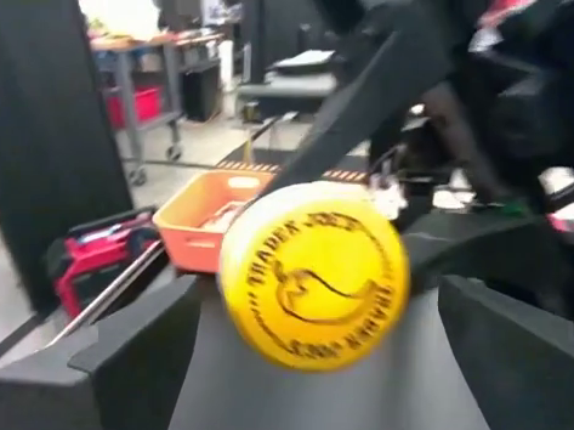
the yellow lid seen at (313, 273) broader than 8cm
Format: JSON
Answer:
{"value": false}
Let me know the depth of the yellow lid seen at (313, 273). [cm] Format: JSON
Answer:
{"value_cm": 9.5}
